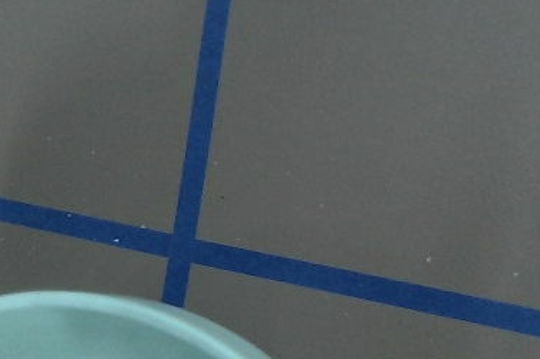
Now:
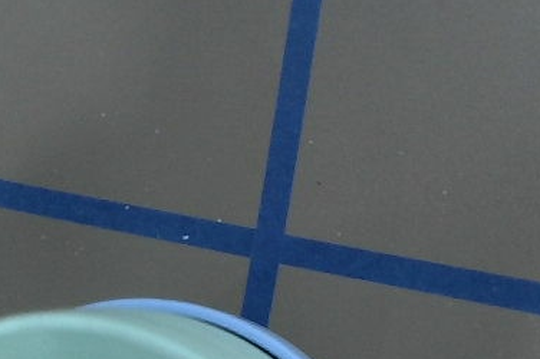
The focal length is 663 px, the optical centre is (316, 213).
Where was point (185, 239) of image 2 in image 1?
[116, 241]
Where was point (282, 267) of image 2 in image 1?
[193, 266]
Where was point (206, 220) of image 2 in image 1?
[132, 226]
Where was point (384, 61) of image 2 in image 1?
[275, 95]
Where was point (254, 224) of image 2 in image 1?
[171, 230]
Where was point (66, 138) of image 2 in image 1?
[21, 157]
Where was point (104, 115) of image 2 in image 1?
[51, 138]
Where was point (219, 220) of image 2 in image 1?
[143, 226]
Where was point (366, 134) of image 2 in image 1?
[261, 156]
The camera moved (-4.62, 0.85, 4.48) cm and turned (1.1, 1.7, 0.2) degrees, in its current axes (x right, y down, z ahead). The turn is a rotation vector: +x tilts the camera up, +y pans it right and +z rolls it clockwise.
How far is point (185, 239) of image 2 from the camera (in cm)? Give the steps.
Same point in image 1: (116, 241)
Lens distortion: small
Without the rotation = (116, 241) rotated by (-1.1, -1.7, -0.2) degrees = (94, 255)
Disparity in x = 94 - 185 = -91 px
Pixels from centre = 94 - 316 = -222 px
Depth = (focal length * move right - pixels from centre * move ahead) / disparity = (663 * (-4.62) - (-222) * 4.48) / (-91) = (-3063.06 - (-994.56)) / (-91) = -2068.5 / (-91) = 22.7 cm
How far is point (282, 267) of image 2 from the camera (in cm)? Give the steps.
Same point in image 1: (193, 266)
Lens distortion: small
Without the rotation = (193, 266) rotated by (-1.1, -1.7, -0.2) degrees = (173, 280)
Disparity in x = 173 - 282 = -109 px
Pixels from centre = 173 - 316 = -143 px
Depth = (focal length * move right - pixels from centre * move ahead) / disparity = (663 * (-4.62) - (-143) * 4.48) / (-109) = (-3063.06 - (-640.64)) / (-109) = -2422.42 / (-109) = 22.2 cm
